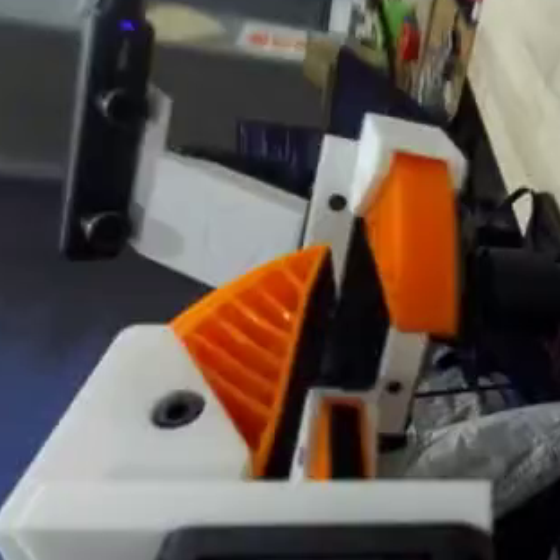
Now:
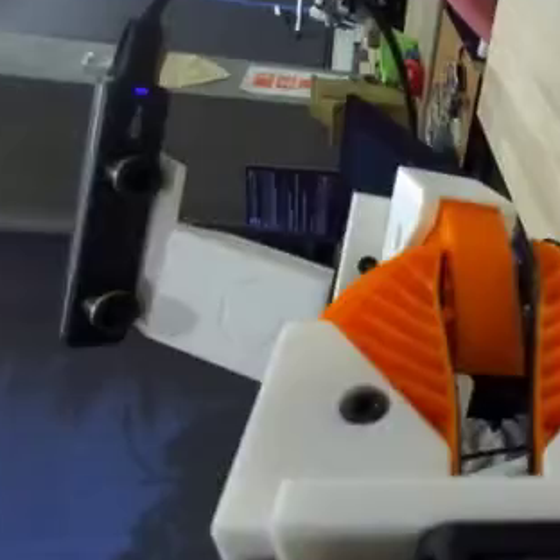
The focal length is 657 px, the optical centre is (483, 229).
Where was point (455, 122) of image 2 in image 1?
[447, 85]
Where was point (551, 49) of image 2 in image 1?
[538, 9]
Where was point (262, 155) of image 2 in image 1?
[257, 114]
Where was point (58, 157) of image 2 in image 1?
[53, 106]
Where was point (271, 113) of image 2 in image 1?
[267, 73]
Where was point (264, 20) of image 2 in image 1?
out of view
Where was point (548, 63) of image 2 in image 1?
[534, 23]
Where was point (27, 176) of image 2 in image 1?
[22, 125]
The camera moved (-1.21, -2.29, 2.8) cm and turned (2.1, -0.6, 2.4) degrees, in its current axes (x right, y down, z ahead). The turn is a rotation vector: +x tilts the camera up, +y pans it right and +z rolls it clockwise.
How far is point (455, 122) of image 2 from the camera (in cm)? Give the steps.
In image 1: (447, 85)
Lens distortion: small
With the camera's turn undone = (447, 85) rotated by (-2.1, 0.6, -2.4) degrees = (449, 112)
Disparity in y = 112 - 122 = -10 px
Pixels from centre = 112 - 229 = -117 px
Depth = (focal length * move down - pixels from centre * move ahead) / disparity = (657 * (-2.29) - (-117) * 2.8) / (-10) = (-1504.53 - (-327.6)) / (-10) = -1176.93 / (-10) = 117.7 cm
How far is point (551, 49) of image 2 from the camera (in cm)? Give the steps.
In image 1: (538, 9)
Lens distortion: small
With the camera's turn undone = (538, 9) rotated by (-2.1, 0.6, -2.4) degrees = (536, 33)
Disparity in y = 33 - 49 = -16 px
Pixels from centre = 33 - 229 = -196 px
Depth = (focal length * move down - pixels from centre * move ahead) / disparity = (657 * (-2.29) - (-196) * 2.8) / (-16) = (-1504.53 - (-548.8)) / (-16) = -955.73 / (-16) = 59.7 cm
